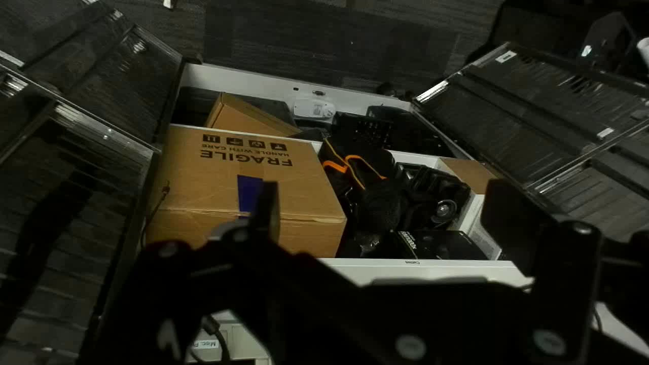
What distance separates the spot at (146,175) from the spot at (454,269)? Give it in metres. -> 0.473
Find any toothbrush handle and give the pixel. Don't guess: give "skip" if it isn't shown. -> skip
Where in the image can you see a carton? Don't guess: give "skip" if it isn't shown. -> (299,189)
